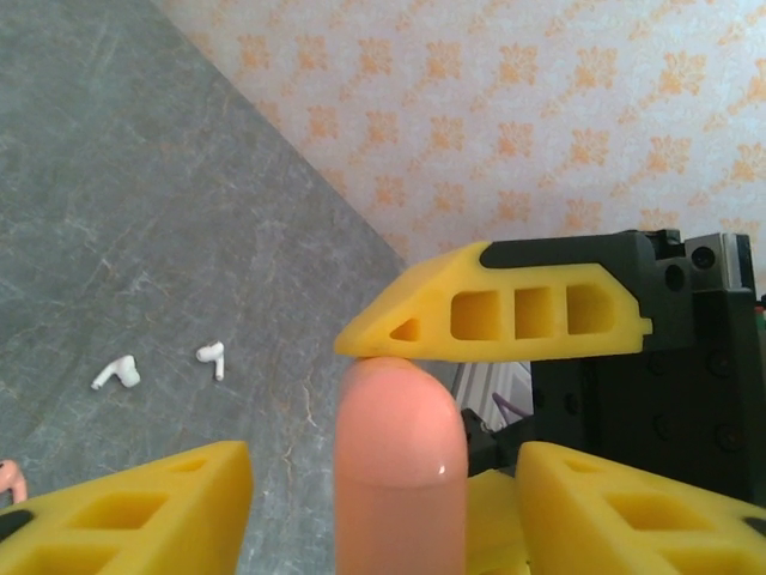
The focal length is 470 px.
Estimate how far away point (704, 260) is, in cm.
11.8
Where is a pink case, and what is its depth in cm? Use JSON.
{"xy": [399, 467], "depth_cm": 6.9}
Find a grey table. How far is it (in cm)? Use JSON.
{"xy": [96, 180], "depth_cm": 42.2}
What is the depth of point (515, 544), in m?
0.096
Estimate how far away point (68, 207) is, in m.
0.390
